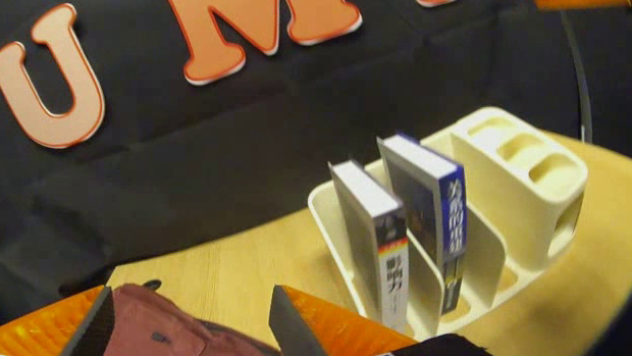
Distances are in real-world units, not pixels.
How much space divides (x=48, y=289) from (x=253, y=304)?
56.6 centimetres

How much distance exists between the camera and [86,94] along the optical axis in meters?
0.50

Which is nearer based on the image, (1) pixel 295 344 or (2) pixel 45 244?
(1) pixel 295 344

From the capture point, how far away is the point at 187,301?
60.6 centimetres

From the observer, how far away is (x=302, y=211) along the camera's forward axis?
0.83 meters

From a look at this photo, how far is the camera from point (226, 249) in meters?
0.76

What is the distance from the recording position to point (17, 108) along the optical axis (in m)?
0.47

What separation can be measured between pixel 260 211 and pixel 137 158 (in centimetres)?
32.7

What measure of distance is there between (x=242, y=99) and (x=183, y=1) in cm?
24.6

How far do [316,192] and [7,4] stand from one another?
0.77 metres

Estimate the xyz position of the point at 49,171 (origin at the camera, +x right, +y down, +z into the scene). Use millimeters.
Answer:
(-622, -1, 583)

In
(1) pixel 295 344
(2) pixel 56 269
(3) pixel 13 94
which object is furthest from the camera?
(2) pixel 56 269

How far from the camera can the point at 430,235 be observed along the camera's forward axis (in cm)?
39.4

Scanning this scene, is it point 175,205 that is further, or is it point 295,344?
point 175,205

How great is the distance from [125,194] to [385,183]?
567mm

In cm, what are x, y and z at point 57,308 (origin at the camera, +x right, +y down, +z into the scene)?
(-9.7, 6.8, 9.4)

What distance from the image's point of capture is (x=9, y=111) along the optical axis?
47.7 centimetres

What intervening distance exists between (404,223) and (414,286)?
0.16 meters

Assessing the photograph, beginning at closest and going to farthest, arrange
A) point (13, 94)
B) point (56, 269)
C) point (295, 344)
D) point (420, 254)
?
point (295, 344) < point (420, 254) < point (13, 94) < point (56, 269)

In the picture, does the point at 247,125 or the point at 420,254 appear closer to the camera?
the point at 420,254

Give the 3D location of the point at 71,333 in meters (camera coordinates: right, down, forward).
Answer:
(-0.079, 0.070, 0.082)

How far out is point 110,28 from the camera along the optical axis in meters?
0.46

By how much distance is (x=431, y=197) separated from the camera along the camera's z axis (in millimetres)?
360
